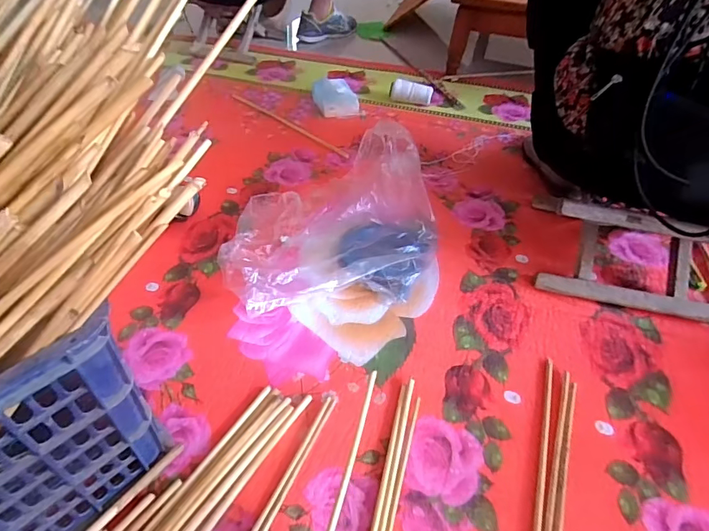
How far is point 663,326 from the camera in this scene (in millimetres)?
742

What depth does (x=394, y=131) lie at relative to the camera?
2.470 ft

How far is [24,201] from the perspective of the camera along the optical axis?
25.7 centimetres

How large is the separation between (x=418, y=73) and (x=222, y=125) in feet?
2.116

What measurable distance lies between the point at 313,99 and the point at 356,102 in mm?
120

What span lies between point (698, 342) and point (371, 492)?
56.1 centimetres

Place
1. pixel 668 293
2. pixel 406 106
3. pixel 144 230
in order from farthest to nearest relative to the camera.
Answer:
pixel 406 106
pixel 668 293
pixel 144 230

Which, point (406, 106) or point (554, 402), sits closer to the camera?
point (554, 402)

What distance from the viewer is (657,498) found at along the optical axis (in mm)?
555

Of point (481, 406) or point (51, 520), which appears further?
point (481, 406)

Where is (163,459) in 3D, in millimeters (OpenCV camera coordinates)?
(-231, 234, 512)

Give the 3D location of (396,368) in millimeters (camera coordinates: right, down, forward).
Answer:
(58, 149, 647)

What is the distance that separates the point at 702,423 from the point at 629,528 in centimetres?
20.1

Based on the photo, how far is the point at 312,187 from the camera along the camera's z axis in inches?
36.81

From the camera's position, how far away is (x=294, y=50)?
1505mm

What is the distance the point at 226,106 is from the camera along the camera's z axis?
1.179 m

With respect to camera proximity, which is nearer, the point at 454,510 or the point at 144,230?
the point at 144,230

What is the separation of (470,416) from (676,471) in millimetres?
246

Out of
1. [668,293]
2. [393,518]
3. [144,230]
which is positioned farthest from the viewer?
[668,293]

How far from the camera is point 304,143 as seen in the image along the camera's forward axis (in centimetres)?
108.0

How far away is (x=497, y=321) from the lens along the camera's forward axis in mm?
722

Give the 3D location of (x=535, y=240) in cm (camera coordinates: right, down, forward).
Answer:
(33.8, -4.7, 87.3)
